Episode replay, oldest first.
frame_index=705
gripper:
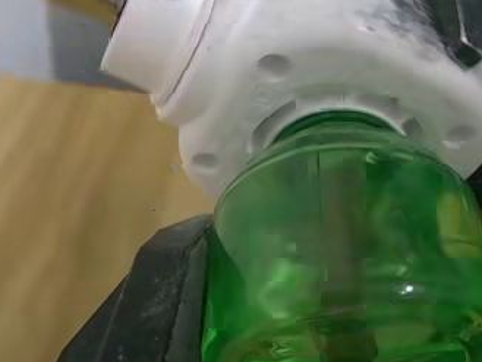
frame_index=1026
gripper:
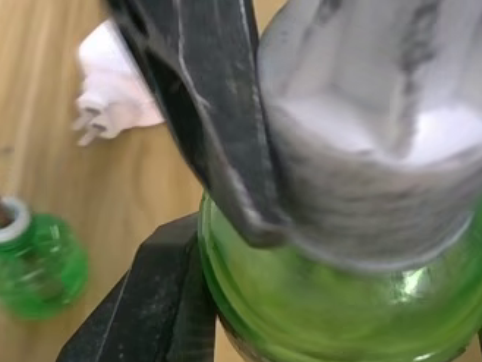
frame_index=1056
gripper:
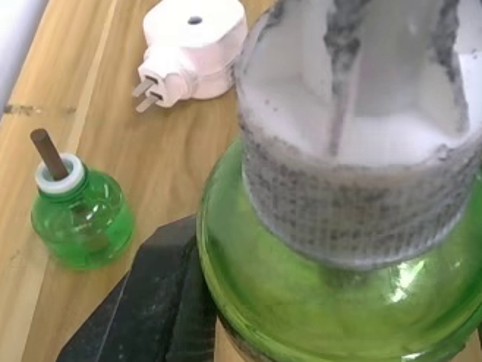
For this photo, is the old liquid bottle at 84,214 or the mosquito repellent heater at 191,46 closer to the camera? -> The old liquid bottle is the nearer one.
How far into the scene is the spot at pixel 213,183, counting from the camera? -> Roughly 3.0 inches.
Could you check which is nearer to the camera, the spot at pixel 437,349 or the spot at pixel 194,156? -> The spot at pixel 437,349.
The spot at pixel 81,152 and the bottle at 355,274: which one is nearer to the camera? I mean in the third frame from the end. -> The bottle at 355,274 is in front.
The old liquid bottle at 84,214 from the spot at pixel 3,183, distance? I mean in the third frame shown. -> It comes to 4.3 inches.
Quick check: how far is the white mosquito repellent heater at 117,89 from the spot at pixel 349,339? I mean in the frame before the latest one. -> Looks like 11.2 inches.
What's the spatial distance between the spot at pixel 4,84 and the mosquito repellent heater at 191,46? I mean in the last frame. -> About 7.1 inches, straight-line.
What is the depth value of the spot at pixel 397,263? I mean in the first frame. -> Close to 2.7 inches.
